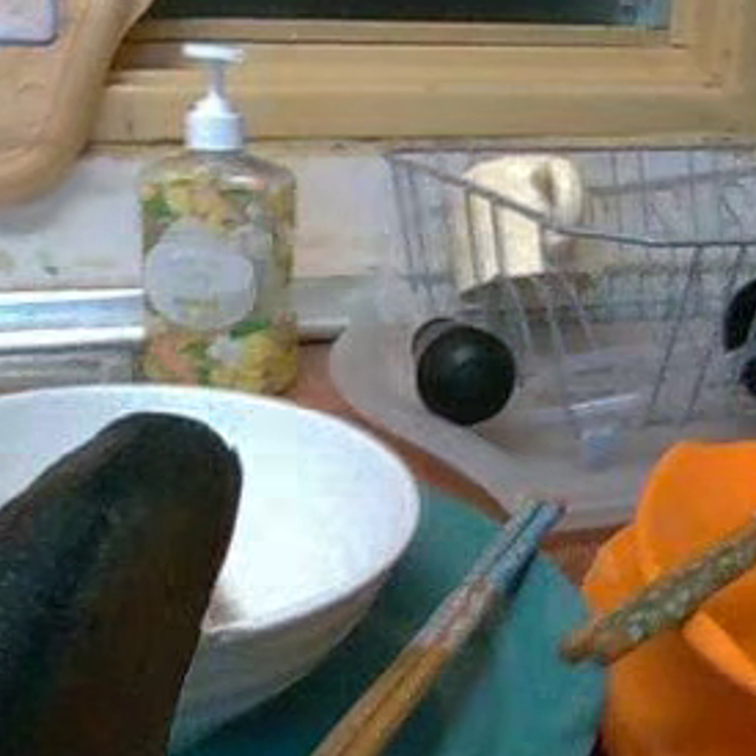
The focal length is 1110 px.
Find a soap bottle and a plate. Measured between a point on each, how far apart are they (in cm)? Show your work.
Soap bottle: pixel (218, 207), depth: about 56.6 cm
Plate: pixel (501, 738), depth: about 28.8 cm
Gap in the image plane: about 22.2 cm
Depth gap = 56.6 - 28.8 = 27.8 cm
Total distance = sqrt(gap in the image plane^2 + depth gap^2) = sqrt(22.2^2 + 27.8^2) = 35.6 cm
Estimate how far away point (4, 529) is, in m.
0.08
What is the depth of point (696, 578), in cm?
27.8
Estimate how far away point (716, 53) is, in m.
0.80
